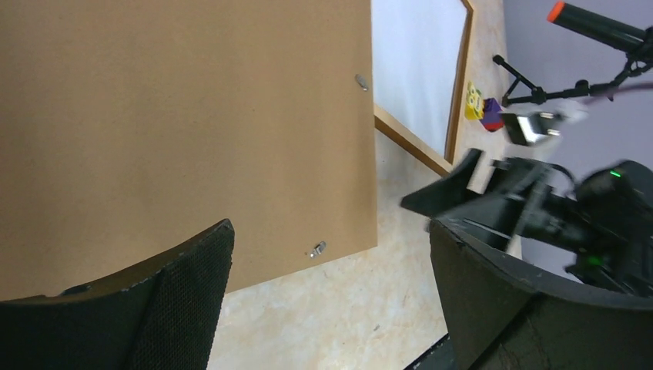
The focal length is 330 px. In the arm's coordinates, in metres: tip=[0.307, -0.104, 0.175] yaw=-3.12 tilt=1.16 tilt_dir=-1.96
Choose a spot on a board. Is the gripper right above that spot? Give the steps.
Board: pixel (186, 115)
Spot straight below the gripper: (198, 227)
Error right in the picture ≈ -0.016 m
Error up in the picture ≈ 0.087 m
Picture right, in the arm's axes = (cos(yaw), sin(yaw)) = (cos(-3.12), sin(-3.12)) = (-1.000, -0.022)
Picture up, in the arm's axes = (-sin(yaw), cos(yaw)) = (0.022, -1.000)
Move = error right * picture right + error up * picture up = -0.016 * (-1.000, -0.022) + 0.087 * (0.022, -1.000) = (0.018, -0.087) m
Goal = tip + move = (0.307, -0.104) + (0.018, -0.087) = (0.325, -0.191) m
Distance to move = sqrt(0.018^2 + (-0.087)^2) = 0.089 m
Lined up (within 0.02 m)? 0.089 >= 0.02, so no
